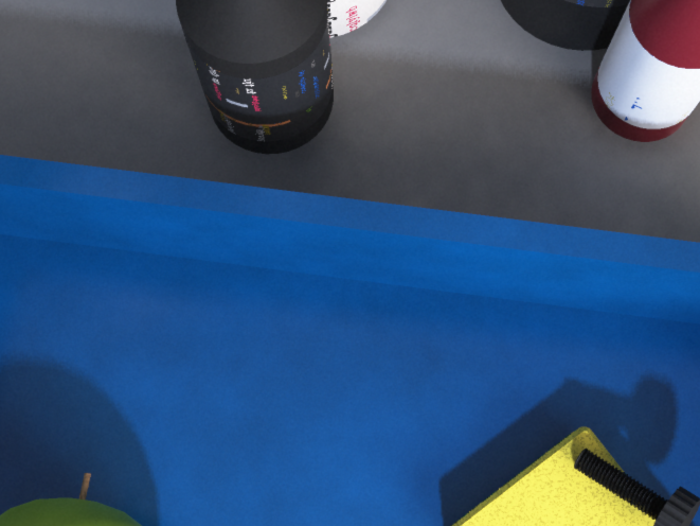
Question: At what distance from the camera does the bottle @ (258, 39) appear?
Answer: About 384 millimetres from the camera.

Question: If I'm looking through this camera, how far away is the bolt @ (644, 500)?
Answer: Approximately 382 millimetres.

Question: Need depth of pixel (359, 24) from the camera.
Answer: Maybe 487 millimetres.

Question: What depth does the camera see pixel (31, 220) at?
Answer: Roughly 434 millimetres from the viewpoint.

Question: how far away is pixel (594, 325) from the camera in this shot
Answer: Depth: 446 millimetres.

